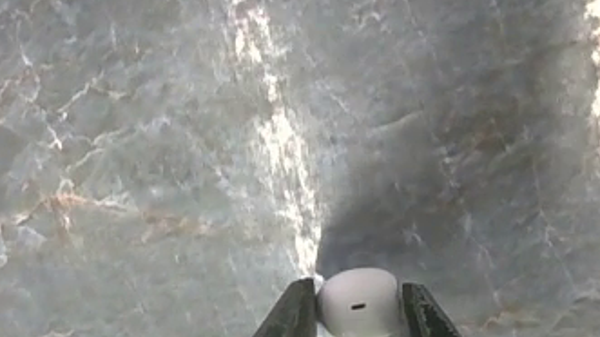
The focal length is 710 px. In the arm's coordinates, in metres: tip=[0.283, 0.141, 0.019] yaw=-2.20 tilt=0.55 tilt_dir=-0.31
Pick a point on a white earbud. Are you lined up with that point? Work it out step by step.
White earbud: at (359, 314)
Where the gripper would land: (360, 297)
Gap right in the picture ~ 0.000 m
Gap up in the picture ~ -0.002 m
Picture right, in the arm's axes = (cos(yaw), sin(yaw)) = (cos(-2.20), sin(-2.20)) = (-0.589, -0.808)
Picture up, in the arm's axes = (-sin(yaw), cos(yaw)) = (0.808, -0.589)
Move = gap right * picture right + gap up * picture up = 0.000 * (-0.589, -0.808) + (-0.002) * (0.808, -0.589) = (-0.002, 0.001) m
New position = tip + move = (0.283, 0.141) + (-0.002, 0.001) = (0.281, 0.142) m
Distance to move = sqrt((-0.002)**2 + 0.001**2) = 0.002 m
Lined up (within 0.02 m)? 0.002 < 0.02, so yes
